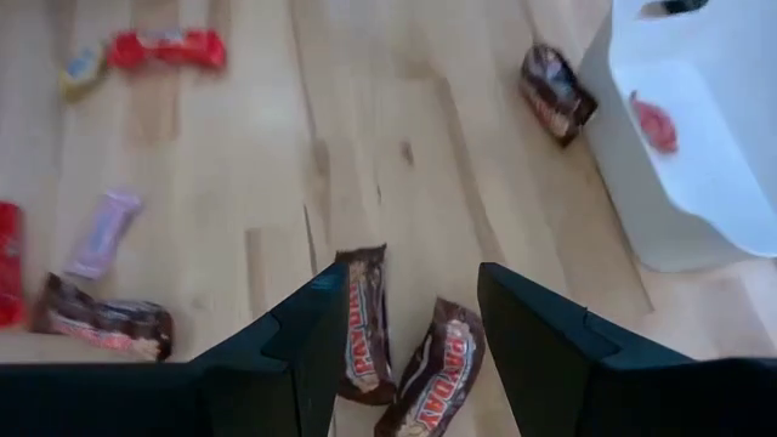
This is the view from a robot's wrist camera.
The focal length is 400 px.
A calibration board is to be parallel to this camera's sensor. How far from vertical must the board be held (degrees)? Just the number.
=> 70
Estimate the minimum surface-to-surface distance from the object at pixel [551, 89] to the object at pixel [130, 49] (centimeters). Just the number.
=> 24
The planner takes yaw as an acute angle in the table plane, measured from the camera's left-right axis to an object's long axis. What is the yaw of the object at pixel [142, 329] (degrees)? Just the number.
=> 12
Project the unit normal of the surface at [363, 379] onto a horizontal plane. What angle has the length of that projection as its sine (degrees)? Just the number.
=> 22
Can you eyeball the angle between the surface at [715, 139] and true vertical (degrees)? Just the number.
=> 89
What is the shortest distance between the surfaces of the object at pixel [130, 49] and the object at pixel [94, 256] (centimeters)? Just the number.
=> 10
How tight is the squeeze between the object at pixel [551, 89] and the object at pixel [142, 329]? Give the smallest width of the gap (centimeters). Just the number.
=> 29
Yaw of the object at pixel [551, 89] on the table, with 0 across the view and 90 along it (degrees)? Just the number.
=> 77
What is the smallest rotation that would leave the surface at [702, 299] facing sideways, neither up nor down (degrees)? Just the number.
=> 90
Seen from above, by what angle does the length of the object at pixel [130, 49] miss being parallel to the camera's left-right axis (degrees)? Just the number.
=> 5
